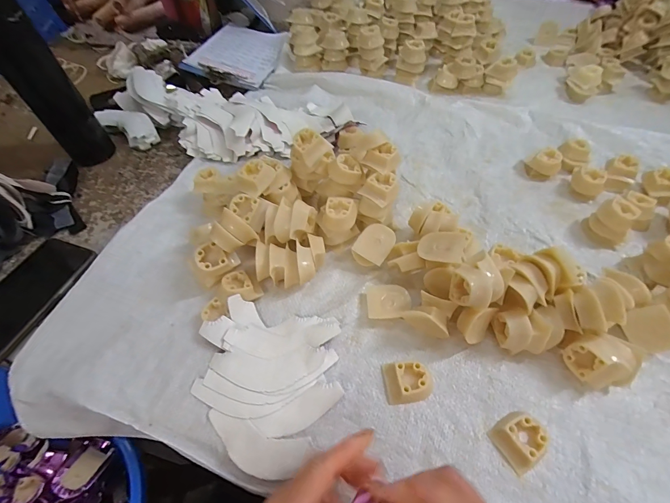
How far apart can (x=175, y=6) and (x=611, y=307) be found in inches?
35.34

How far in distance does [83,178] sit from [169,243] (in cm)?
22.1

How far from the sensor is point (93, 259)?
39.4 centimetres

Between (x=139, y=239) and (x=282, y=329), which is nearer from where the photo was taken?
(x=282, y=329)

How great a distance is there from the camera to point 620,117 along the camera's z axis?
55.6 cm

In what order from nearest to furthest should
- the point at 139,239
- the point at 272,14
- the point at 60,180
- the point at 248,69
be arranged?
the point at 139,239 < the point at 60,180 < the point at 248,69 < the point at 272,14

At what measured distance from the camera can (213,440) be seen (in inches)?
11.81

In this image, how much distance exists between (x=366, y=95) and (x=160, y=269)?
0.447m

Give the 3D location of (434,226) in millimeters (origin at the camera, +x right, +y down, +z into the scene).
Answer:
(115, -29, 378)

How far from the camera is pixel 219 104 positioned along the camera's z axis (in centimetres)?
54.9

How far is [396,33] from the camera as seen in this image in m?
0.638

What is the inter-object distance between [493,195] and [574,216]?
0.109 m

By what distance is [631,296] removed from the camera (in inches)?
12.88

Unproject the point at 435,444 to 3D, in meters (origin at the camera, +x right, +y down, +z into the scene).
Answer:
(0.089, 0.172, 0.292)

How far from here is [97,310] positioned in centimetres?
35.9

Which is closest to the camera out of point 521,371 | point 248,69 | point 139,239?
point 521,371

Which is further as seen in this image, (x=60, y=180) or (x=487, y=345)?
(x=60, y=180)

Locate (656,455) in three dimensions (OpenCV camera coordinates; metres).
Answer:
(0.280, 0.177, 0.285)

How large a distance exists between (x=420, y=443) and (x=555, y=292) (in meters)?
0.195

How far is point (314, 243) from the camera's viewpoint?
1.220 feet

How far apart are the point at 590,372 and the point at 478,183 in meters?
0.268

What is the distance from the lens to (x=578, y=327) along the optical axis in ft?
1.001

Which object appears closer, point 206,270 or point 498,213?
point 206,270
